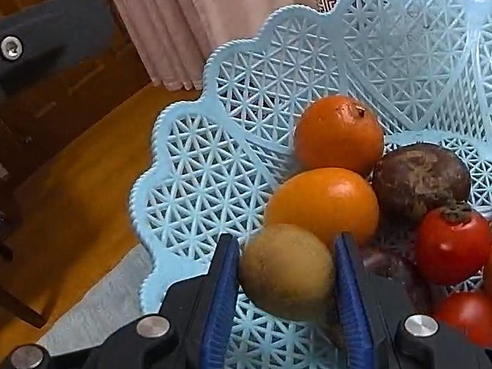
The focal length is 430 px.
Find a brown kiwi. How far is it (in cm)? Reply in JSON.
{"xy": [286, 270], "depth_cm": 10.3}
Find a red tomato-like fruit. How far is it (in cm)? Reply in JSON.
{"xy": [452, 245], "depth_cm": 13.0}
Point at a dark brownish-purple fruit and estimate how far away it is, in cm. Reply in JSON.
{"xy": [420, 180], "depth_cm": 15.4}
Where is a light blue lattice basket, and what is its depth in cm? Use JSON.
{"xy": [435, 40], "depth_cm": 20.6}
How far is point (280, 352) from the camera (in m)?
0.131
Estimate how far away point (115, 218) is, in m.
1.259
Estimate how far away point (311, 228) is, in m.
0.150
